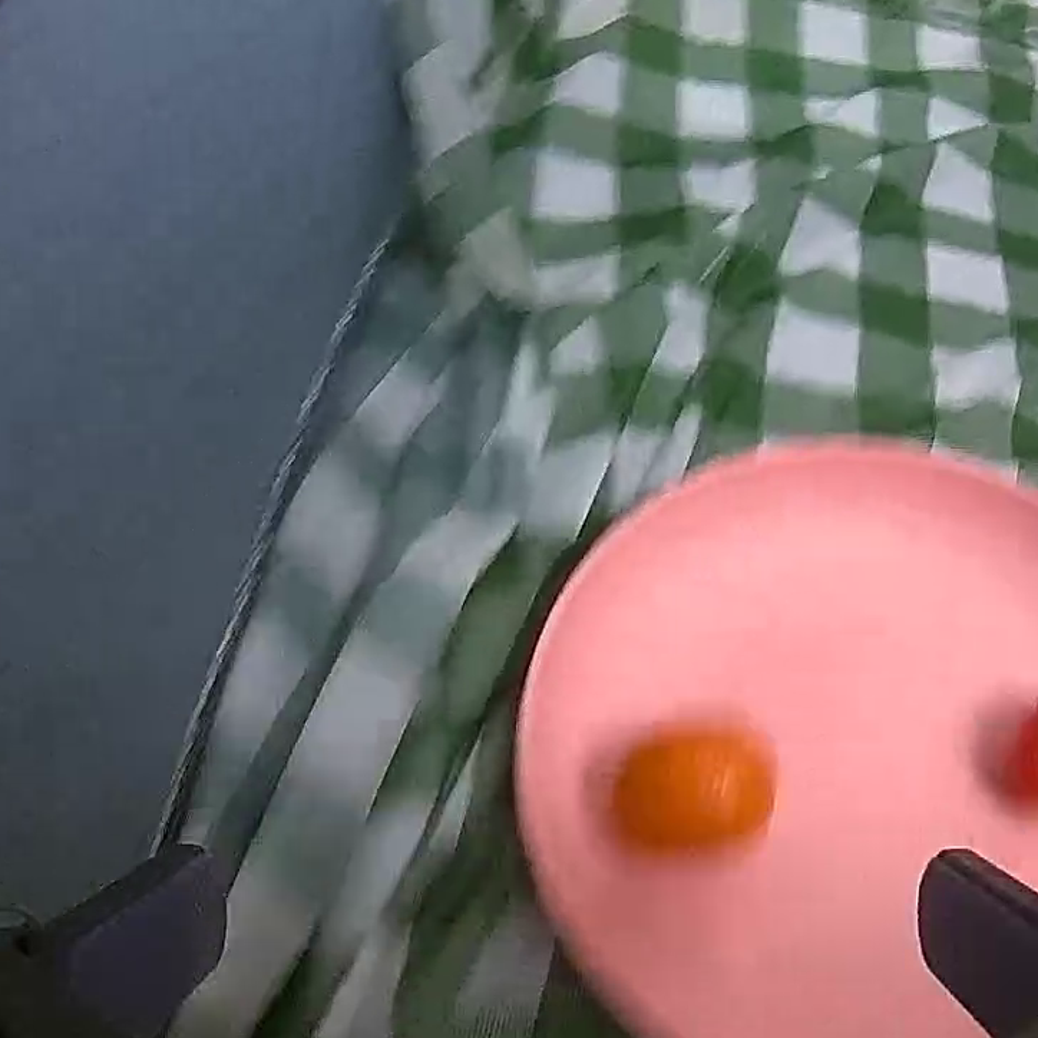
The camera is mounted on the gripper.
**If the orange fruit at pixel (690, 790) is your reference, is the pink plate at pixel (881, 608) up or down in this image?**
Up

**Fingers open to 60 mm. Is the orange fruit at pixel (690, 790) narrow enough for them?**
Yes

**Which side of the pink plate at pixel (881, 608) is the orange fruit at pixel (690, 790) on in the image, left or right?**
Left

